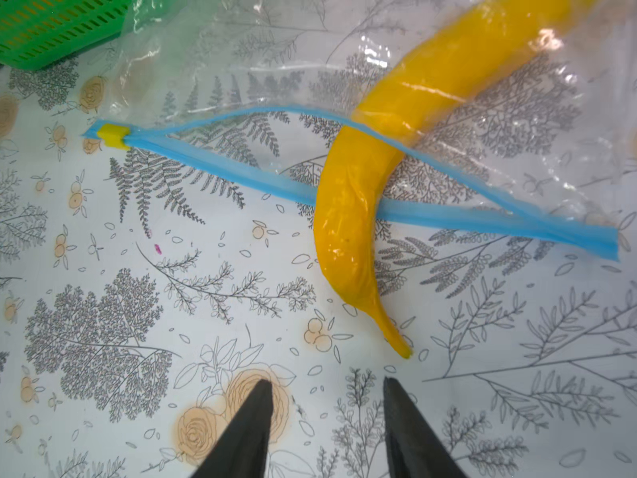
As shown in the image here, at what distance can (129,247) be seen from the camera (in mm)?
188

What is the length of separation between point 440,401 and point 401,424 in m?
0.073

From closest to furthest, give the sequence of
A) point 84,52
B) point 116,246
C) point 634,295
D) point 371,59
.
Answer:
1. point 634,295
2. point 371,59
3. point 116,246
4. point 84,52

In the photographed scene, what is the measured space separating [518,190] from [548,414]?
0.098 m

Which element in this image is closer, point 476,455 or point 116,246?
point 476,455

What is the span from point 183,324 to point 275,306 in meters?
0.063

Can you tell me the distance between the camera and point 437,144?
5.75 inches

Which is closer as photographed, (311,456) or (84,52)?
(311,456)

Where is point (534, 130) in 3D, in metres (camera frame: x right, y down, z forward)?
(0.111, -0.052, 0.136)

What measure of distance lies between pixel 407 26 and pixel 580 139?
0.358ft

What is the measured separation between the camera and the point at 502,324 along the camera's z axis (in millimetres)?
127

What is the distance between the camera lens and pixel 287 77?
176mm

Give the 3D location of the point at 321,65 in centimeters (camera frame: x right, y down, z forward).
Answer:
(0.2, -10.3, 17.1)

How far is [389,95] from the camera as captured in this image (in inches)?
5.55

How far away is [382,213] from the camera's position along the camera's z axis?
148mm

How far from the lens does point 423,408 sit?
13.0cm

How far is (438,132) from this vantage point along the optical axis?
0.482ft

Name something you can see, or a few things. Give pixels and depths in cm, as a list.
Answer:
- opened zip-top bag (495, 115): 14.1 cm
- orange-yellow banana (355, 198): 13.7 cm
